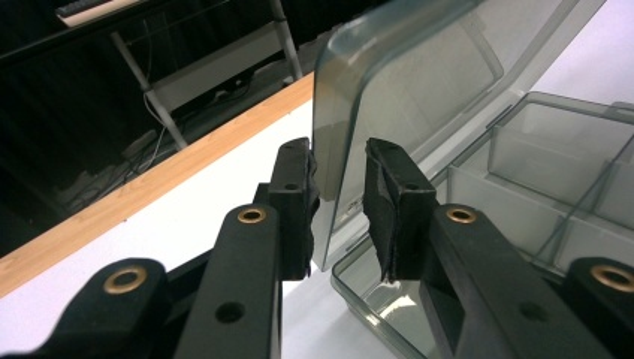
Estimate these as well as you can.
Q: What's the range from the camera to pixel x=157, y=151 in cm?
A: 178.7
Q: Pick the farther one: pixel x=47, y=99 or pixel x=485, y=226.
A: pixel x=47, y=99
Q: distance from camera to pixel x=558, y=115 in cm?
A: 21.0
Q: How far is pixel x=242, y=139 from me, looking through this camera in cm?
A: 39.6
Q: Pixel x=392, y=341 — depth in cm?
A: 13.6
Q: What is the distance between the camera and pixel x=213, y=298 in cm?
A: 5.1
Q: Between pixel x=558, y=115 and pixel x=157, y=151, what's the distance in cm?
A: 189.2
